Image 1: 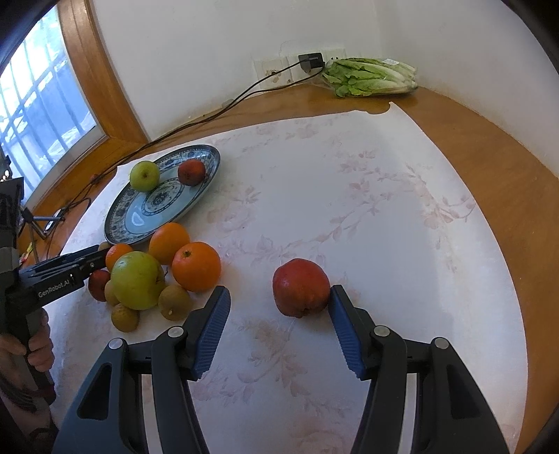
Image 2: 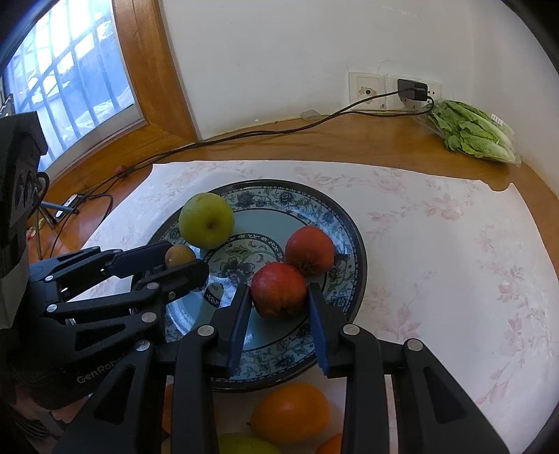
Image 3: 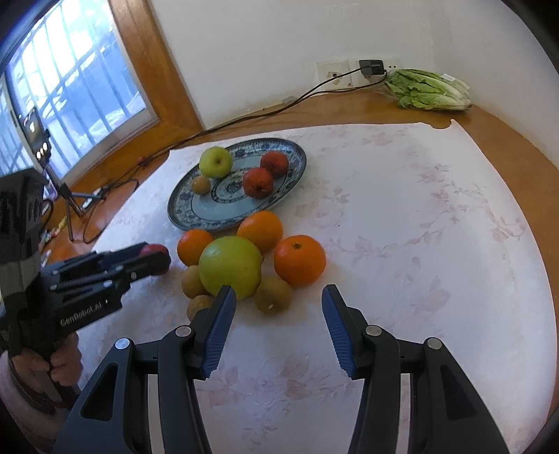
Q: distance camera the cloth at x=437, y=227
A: approx. 14.5 centimeters
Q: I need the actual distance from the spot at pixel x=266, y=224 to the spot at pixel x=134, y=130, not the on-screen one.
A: approx. 66.0 centimeters
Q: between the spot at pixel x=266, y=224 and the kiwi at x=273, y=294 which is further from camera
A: the spot at pixel x=266, y=224
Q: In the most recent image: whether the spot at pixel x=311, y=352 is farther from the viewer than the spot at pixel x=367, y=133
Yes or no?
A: no
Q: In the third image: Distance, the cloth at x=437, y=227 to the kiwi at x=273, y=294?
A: approx. 14.2 centimeters
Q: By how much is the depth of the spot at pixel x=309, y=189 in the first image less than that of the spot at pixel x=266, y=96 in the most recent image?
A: 28.1 centimeters
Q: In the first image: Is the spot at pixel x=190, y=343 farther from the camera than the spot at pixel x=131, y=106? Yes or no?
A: no
